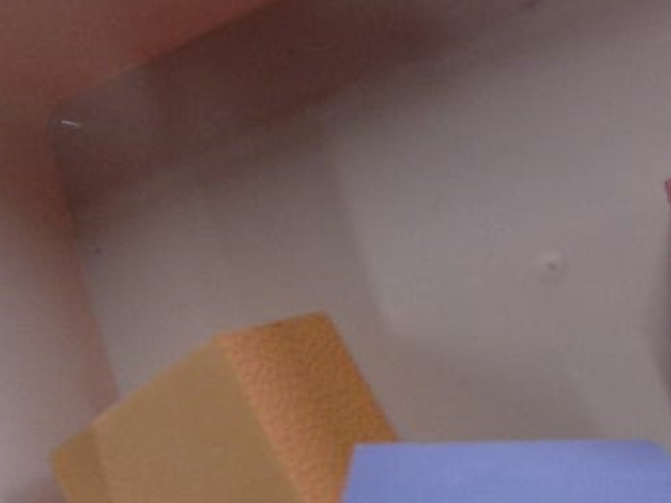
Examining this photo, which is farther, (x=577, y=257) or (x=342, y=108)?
(x=342, y=108)

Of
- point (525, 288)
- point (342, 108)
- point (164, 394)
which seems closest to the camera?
point (164, 394)

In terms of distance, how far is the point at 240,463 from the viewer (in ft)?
0.732

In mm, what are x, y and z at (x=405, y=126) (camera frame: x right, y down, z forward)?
(21, -38, 269)

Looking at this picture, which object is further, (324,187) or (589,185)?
(324,187)

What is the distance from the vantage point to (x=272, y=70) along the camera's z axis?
28.7 centimetres

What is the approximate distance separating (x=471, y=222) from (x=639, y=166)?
0.168ft

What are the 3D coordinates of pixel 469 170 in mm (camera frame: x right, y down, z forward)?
(40, -24, 261)

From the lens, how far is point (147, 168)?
0.306 metres

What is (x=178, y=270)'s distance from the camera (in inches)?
11.85

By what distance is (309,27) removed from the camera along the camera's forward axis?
0.926 ft

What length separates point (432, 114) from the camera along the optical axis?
0.266 m

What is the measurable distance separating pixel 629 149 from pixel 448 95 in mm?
56

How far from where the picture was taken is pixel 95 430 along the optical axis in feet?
0.788

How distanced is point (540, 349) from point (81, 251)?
16.0 centimetres

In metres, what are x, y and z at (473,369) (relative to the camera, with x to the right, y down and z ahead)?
(0.040, 0.035, 0.261)

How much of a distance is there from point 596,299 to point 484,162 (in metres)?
0.052

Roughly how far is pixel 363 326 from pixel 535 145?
0.249ft

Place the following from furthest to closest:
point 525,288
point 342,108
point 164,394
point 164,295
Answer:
point 164,295 > point 342,108 > point 525,288 > point 164,394

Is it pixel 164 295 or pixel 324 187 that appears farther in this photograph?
pixel 164 295

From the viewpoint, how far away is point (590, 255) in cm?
24.7

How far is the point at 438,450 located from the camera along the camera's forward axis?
16.2 centimetres

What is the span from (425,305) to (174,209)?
0.301 feet
